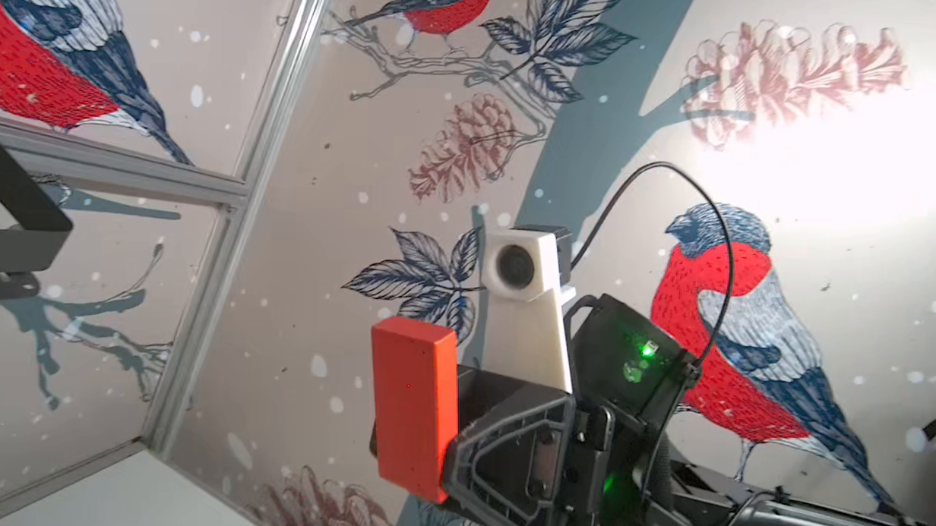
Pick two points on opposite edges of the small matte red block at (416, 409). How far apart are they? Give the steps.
Actual size ≈ 3.1 cm
Endpoints: (375, 410), (456, 409)
Apparent size = √((456 - 375)² + (410 - 409)²) = 81 px
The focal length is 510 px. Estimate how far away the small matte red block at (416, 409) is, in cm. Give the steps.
Depth = focal length × actual size / apparent size = 510 × 3.1 / 81 = 19.5 cm
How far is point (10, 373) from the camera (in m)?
0.591
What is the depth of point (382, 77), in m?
0.750
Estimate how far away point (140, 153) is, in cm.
60.1
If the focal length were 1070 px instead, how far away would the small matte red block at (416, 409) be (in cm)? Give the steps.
Depth = focal length × actual size / apparent size = 1070 × 3.1 / 81 = 41.0 cm
